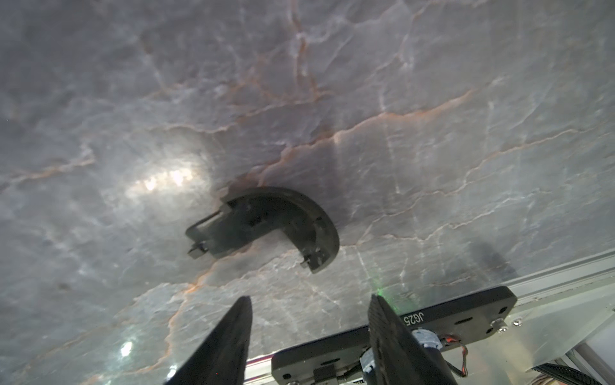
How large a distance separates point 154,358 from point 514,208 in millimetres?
219

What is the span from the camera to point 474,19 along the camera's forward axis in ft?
0.210

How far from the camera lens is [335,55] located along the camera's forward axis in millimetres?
62

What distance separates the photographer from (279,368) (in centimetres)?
15.3

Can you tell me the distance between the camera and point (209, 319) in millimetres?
116

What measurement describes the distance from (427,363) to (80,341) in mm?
155

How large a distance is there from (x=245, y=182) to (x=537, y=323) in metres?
0.338

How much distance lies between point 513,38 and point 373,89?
0.156 feet

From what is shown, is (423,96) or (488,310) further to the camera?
(488,310)

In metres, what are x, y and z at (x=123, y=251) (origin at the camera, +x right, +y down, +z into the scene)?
(-0.072, 0.023, 0.083)

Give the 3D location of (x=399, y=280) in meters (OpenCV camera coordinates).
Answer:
(0.056, 0.053, 0.132)

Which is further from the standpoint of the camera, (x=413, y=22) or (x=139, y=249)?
(x=139, y=249)

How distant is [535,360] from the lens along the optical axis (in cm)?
32.1

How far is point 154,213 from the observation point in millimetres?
77

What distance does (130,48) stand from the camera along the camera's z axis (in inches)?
2.08

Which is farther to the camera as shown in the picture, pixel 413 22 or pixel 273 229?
pixel 273 229

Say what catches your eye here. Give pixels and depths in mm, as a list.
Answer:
- cover (273, 220): 89 mm

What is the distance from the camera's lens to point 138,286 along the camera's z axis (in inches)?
3.71
